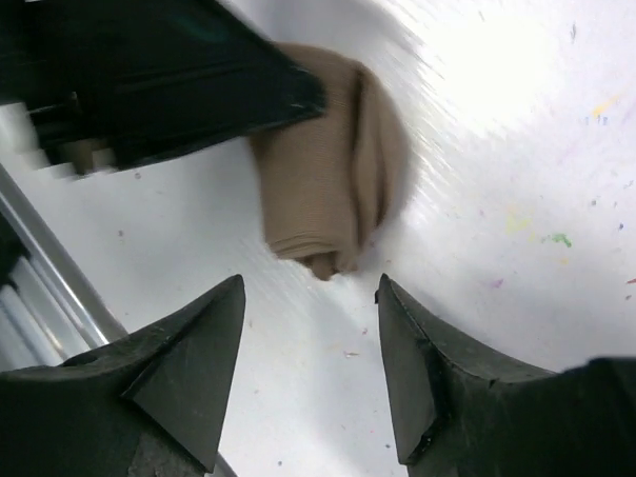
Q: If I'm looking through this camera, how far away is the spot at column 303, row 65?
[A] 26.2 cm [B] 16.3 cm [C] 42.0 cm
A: [B] 16.3 cm
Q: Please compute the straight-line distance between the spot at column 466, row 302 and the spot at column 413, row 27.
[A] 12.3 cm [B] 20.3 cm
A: [A] 12.3 cm
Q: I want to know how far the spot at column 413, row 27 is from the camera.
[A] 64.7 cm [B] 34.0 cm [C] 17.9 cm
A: [C] 17.9 cm
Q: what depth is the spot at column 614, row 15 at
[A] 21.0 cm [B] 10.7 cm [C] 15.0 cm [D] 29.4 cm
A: [C] 15.0 cm
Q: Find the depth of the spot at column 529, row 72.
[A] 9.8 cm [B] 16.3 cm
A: [B] 16.3 cm
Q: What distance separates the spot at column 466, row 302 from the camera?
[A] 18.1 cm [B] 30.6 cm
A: [A] 18.1 cm
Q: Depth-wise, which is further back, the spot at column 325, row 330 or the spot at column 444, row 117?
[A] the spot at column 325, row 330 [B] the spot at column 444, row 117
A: [A] the spot at column 325, row 330
